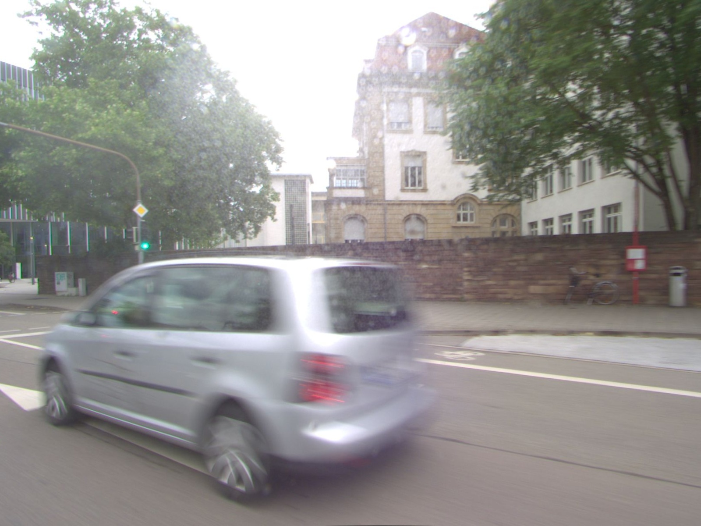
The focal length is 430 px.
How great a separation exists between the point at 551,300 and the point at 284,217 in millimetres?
46704

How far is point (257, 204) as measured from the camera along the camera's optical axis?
29.4 m

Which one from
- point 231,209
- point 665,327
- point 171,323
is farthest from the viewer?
point 231,209

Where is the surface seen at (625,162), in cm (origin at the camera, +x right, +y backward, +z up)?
(721, -1088, 253)

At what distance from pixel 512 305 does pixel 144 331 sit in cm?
1259

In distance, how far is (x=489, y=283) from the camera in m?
15.1

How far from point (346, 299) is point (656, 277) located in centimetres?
1409

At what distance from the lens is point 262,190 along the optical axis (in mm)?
30439

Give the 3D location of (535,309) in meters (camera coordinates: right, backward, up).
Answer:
(5.73, -12.95, -1.39)

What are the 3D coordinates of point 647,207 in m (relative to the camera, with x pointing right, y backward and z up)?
(14.01, -19.46, 2.52)

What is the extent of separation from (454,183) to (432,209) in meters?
2.69

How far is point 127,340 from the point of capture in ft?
11.9

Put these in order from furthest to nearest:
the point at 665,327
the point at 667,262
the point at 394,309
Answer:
the point at 667,262 → the point at 665,327 → the point at 394,309

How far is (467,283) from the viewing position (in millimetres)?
15459

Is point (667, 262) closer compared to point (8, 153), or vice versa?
point (667, 262)

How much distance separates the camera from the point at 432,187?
3310cm

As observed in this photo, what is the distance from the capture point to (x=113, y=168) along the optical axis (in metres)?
20.1

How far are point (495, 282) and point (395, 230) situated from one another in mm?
18200

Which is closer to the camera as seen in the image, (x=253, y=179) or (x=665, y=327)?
(x=665, y=327)

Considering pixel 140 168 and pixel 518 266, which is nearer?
pixel 518 266

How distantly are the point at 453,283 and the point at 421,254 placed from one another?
1.61m

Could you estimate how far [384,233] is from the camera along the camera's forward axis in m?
32.9

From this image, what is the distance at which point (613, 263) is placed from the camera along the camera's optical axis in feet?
43.9
